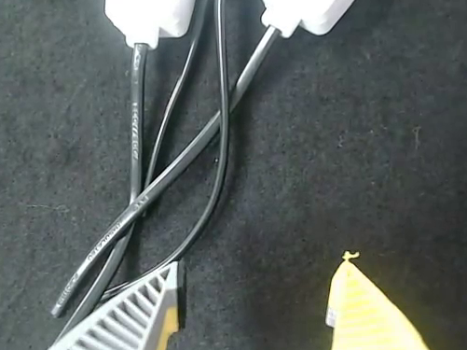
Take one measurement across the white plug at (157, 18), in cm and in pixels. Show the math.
Actual size: about 3.0 cm
Opposite edges: (109, 18), (190, 18)
Size in pixels = 190 - 109 = 81 px
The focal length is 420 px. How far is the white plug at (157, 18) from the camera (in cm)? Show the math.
Distance = focal length * actual size / size in pixels = 420 * 3.0 / 81 = 15.6 cm
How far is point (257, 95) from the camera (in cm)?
15.2
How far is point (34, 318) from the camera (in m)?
0.168
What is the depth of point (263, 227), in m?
0.146
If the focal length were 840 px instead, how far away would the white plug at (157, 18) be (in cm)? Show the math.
Distance = focal length * actual size / size in pixels = 840 * 3.0 / 81 = 31.1 cm
